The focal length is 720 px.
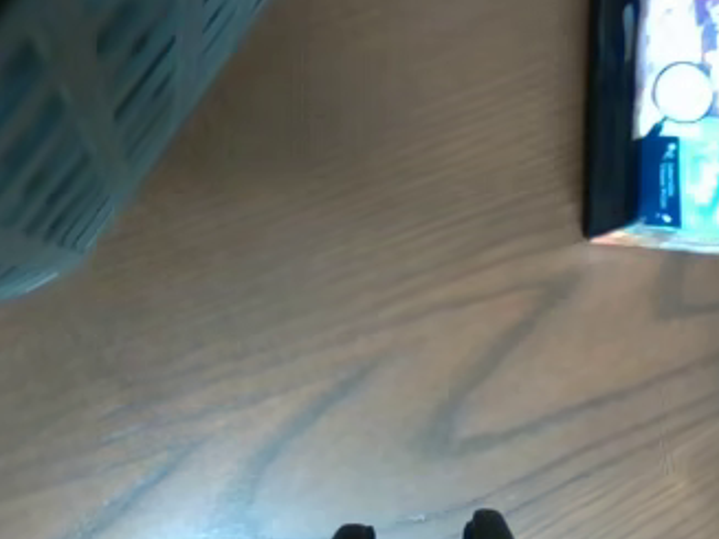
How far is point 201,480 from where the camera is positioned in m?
0.305

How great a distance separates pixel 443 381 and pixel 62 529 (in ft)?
0.574

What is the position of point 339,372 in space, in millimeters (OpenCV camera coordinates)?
(-9, 47, 321)

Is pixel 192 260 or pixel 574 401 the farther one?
pixel 574 401

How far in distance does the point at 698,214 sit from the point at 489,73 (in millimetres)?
120

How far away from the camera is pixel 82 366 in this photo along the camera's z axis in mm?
302

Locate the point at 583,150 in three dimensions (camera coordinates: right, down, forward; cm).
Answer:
(11.3, -5.9, 35.8)

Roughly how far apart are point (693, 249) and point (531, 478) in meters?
0.138

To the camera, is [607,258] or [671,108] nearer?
[671,108]

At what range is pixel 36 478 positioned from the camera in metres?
0.293

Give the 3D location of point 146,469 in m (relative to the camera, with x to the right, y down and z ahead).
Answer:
(-0.090, 0.085, 0.301)

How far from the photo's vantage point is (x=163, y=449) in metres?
0.303

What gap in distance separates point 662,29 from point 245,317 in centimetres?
22.0

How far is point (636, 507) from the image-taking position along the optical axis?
1.119ft

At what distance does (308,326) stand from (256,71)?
11.8 centimetres

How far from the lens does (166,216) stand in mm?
315

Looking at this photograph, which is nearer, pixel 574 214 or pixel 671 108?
pixel 671 108

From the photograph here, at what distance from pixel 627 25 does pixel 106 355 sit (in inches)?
10.72

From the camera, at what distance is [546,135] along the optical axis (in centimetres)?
35.4

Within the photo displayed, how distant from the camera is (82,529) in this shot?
0.964 ft

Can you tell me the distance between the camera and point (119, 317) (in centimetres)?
30.7
